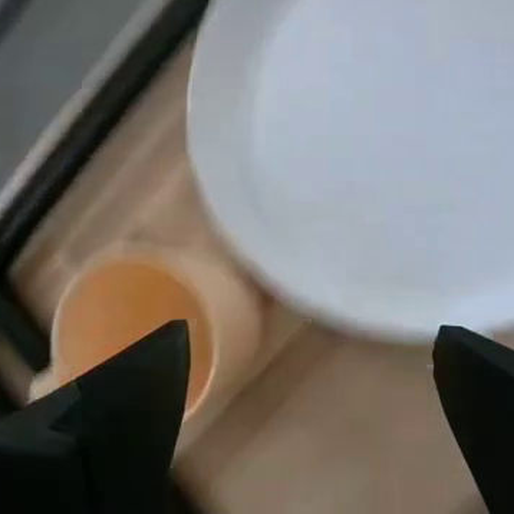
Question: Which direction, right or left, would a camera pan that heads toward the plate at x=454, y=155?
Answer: right

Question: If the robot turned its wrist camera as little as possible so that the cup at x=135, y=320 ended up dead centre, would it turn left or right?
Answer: left

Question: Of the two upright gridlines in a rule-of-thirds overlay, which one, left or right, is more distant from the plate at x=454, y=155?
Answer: left

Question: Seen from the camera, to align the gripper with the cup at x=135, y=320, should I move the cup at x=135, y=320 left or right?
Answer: right

